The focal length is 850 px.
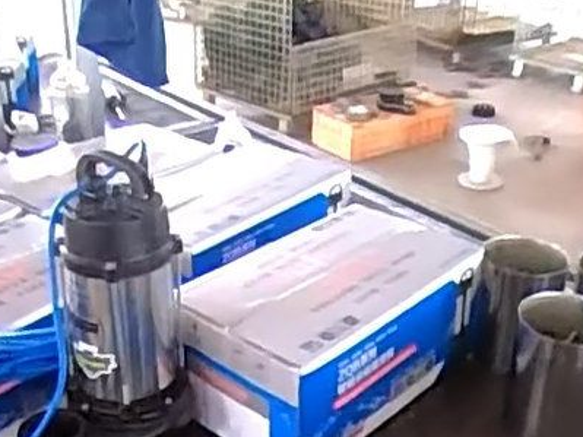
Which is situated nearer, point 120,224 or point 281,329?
point 120,224

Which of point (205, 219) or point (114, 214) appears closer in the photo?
point (114, 214)

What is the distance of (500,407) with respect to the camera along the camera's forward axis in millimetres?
1128

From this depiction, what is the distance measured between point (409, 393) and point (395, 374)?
59 mm

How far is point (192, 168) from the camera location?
1465mm

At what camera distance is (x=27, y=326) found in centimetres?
97.8

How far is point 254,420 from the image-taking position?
1062mm

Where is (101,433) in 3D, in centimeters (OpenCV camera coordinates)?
(-22.2, 25.0, 99.2)

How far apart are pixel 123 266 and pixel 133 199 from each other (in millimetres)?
84

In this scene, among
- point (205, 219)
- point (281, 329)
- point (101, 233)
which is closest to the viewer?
point (101, 233)

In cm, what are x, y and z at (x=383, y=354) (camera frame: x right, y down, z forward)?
(11.1, 16.6, 105.0)

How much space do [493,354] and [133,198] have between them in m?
0.604

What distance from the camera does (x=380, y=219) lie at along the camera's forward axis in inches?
50.20

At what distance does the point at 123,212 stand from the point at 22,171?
0.681 metres

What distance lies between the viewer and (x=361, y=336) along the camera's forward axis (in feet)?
3.304

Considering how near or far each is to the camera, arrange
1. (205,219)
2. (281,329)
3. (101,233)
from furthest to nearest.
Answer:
(205,219) > (281,329) > (101,233)

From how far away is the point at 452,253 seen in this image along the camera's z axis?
116.8 cm

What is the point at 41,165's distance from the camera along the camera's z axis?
1.518 metres

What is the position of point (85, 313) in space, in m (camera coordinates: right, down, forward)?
(-0.230, 0.106, 0.943)

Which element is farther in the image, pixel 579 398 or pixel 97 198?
pixel 579 398

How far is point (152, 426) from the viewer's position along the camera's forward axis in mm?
1001

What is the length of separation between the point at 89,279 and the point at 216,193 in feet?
1.641

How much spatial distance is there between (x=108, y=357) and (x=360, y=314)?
0.301m
